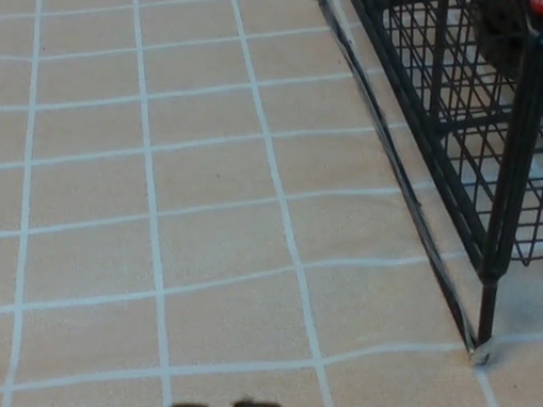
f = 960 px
### Could you estimate how far point (60,202) is from the camera?
~360 mm.

### Compare the depth of point (191,88) and point (128,372); which is closer to the camera?
Point (128,372).

### Point (235,337) and point (191,88): distance?
~145 mm.

### Which lies at a shorter distance from the camera: point (235,337) or point (164,108)?
Point (235,337).

### From the camera, how far is point (173,175)?
~373 mm.

### Give me the range from the camera to point (257,287).
~326 mm.

### Point (60,202) from point (257,287), distance?
~87 mm.

